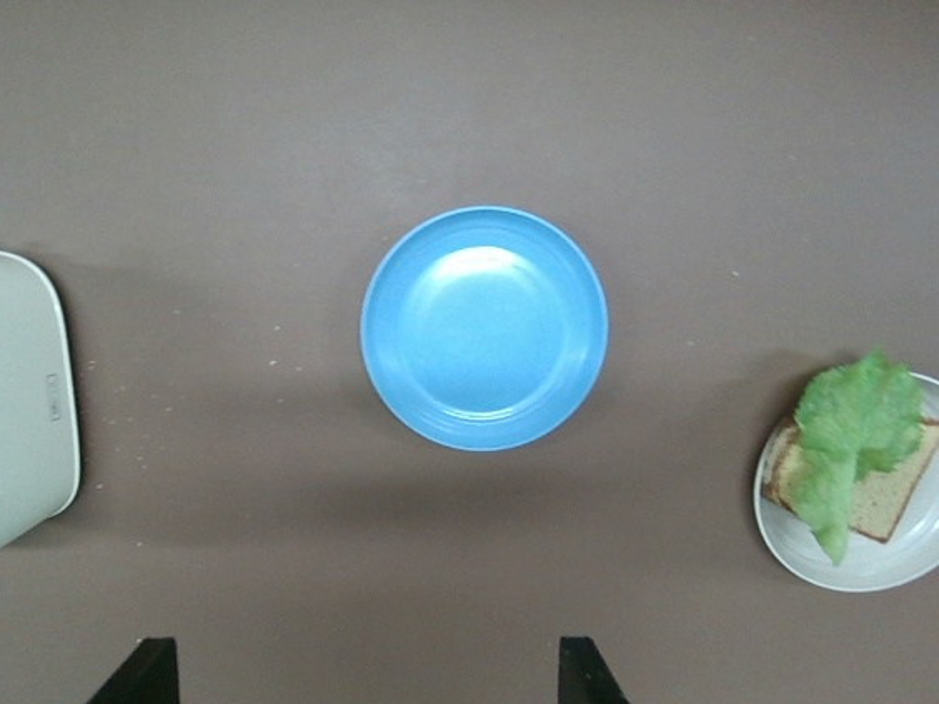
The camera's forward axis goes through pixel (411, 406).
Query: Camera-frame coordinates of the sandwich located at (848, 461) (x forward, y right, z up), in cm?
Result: (48.8, 33.3, -4.2)
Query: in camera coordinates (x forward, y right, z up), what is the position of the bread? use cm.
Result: (54.4, 40.0, -7.3)
